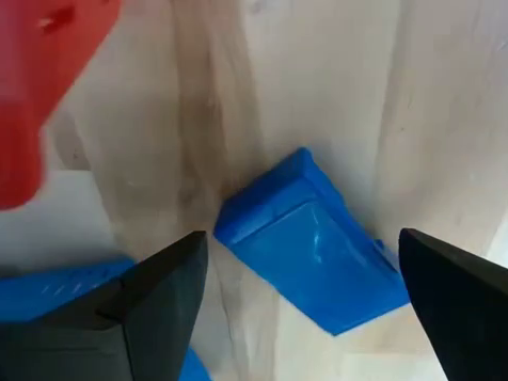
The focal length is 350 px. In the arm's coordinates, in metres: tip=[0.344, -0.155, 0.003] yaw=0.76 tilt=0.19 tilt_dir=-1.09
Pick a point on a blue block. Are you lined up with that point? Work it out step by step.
Blue block: pixel (311, 254)
Spot straight below the gripper: (311, 248)
Error right in the picture ~ 0.000 m
Error up in the picture ~ 0.001 m
Picture right, in the arm's axes = (cos(yaw), sin(yaw)) = (cos(0.76), sin(0.76)) = (0.725, 0.689)
Picture up, in the arm's axes = (-sin(yaw), cos(yaw)) = (-0.689, 0.725)
Move = error right * picture right + error up * picture up = 0.000 * (0.725, 0.689) + 0.001 * (-0.689, 0.725) = (-0.001, 0.001) m
New position = tip + move = (0.344, -0.155) + (-0.001, 0.001) = (0.343, -0.154) m
Distance to move = sqrt((-0.001)**2 + 0.001**2) = 0.001 m
Lined up (within 0.02 m)? 0.001 < 0.02, so yes
